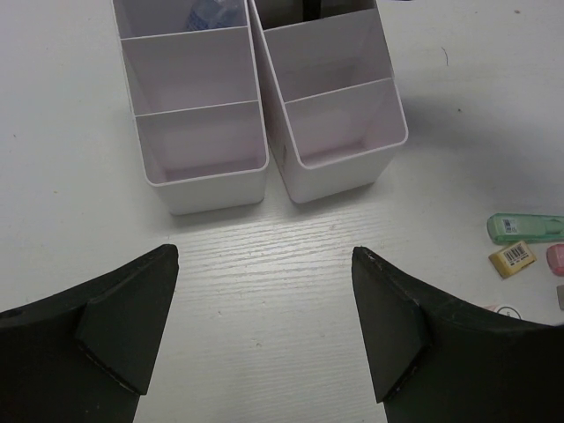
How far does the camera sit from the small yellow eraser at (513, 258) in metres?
0.313 meters
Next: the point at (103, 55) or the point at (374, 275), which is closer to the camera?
the point at (374, 275)
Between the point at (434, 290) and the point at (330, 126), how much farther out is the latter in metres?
0.213 meters
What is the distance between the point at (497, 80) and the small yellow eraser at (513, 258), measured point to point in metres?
0.218 meters
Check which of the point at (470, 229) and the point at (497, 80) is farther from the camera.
the point at (497, 80)
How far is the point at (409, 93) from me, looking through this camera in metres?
0.385 meters
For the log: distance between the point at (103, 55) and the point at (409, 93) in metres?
0.344 meters
